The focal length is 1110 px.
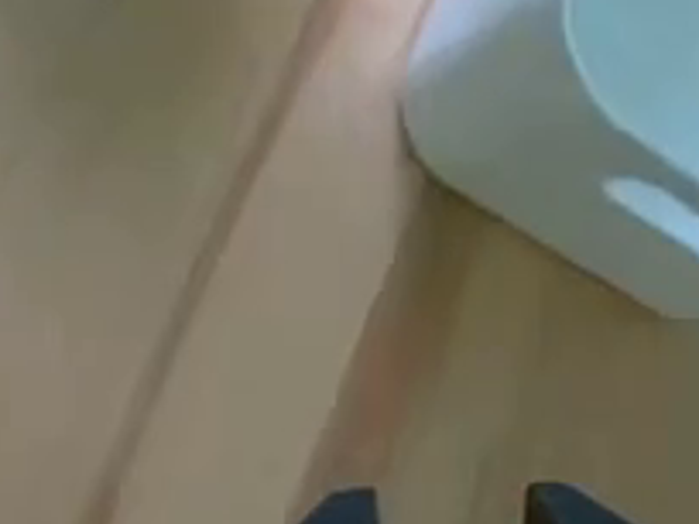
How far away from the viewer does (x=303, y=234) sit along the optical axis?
28.0 cm

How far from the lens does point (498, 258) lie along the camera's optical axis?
306mm

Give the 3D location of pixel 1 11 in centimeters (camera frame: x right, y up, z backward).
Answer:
(-7.8, 5.6, -25.2)

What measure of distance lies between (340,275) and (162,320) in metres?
0.049

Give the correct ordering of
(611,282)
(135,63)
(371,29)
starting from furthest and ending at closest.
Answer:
(611,282) → (371,29) → (135,63)

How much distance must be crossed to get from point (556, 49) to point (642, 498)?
152mm

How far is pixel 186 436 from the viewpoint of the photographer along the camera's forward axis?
260mm

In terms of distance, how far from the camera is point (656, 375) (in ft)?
1.077

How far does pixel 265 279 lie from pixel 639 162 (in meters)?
0.093

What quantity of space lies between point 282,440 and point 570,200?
92mm

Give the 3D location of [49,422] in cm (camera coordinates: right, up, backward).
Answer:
(-6.7, -3.6, -24.6)

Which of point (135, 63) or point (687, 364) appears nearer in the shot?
point (135, 63)

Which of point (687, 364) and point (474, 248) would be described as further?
point (687, 364)

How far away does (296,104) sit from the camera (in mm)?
283

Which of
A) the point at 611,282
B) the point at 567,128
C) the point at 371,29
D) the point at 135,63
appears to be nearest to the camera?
the point at 567,128

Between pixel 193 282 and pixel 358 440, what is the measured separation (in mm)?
58

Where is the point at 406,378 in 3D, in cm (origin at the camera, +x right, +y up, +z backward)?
(1.5, -3.1, -28.9)

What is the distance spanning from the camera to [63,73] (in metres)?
0.257

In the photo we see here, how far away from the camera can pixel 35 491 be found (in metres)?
0.243

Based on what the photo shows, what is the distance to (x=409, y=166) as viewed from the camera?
0.297 metres

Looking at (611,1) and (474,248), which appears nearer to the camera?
(474,248)

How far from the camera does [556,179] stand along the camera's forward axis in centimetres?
26.6

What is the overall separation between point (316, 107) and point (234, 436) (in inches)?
3.38
